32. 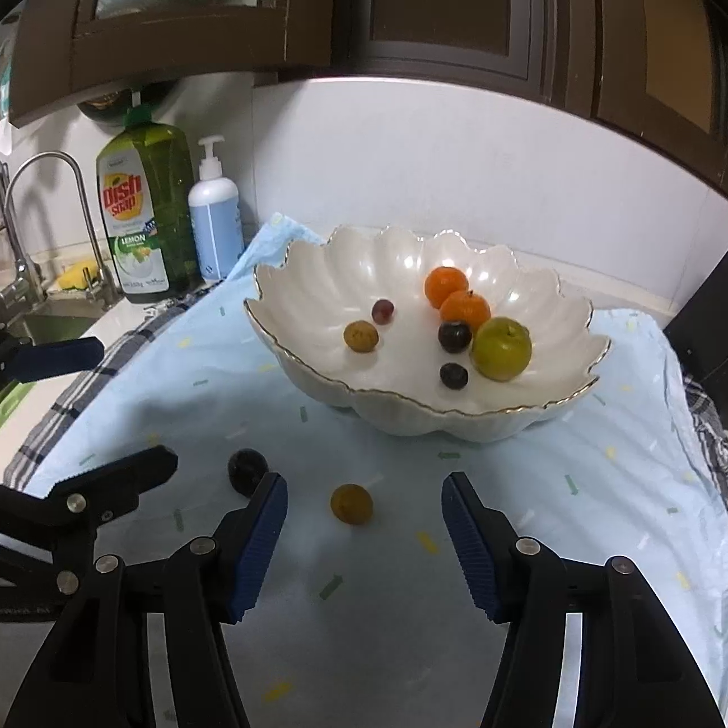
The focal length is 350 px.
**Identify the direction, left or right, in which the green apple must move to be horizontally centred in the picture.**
Left

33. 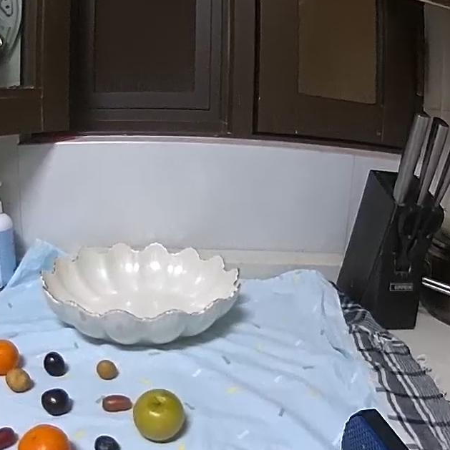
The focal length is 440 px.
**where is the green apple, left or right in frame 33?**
Left

